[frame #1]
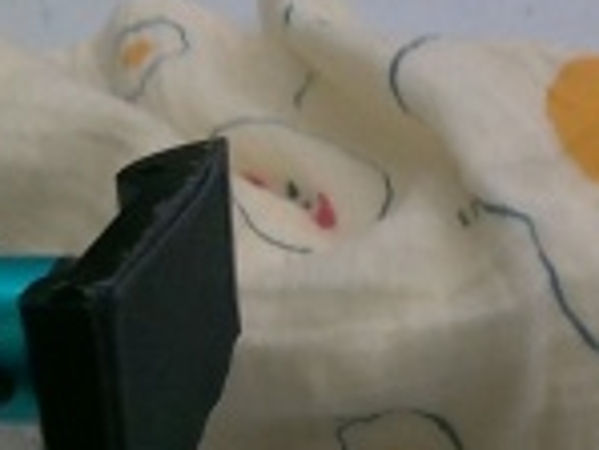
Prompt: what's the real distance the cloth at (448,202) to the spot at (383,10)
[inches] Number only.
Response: 5.4

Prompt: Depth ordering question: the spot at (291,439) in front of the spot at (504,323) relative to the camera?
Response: No

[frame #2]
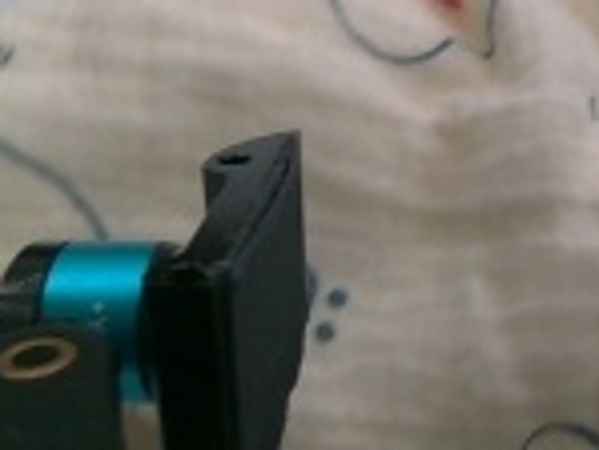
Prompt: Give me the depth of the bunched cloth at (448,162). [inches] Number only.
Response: 5.2

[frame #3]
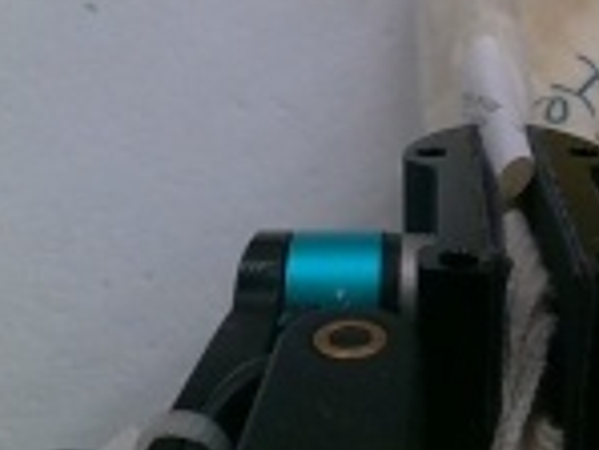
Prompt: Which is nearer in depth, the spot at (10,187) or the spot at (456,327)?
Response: spot at (456,327)

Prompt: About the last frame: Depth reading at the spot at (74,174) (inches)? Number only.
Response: 5.9

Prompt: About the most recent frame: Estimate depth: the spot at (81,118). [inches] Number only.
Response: 6.1

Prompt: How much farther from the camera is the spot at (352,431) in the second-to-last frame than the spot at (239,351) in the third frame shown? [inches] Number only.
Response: 2.0

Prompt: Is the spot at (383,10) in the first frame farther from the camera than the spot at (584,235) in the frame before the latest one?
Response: Yes

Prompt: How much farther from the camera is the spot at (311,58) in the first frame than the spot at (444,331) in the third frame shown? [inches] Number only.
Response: 3.6

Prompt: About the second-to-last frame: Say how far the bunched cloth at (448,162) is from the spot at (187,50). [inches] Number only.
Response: 1.7

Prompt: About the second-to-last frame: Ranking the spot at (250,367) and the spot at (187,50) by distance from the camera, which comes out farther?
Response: spot at (187,50)

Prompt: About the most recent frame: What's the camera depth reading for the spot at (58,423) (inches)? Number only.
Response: 5.2

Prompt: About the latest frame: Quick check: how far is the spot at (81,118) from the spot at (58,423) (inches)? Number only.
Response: 2.1

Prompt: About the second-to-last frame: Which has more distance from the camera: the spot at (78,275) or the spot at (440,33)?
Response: spot at (440,33)

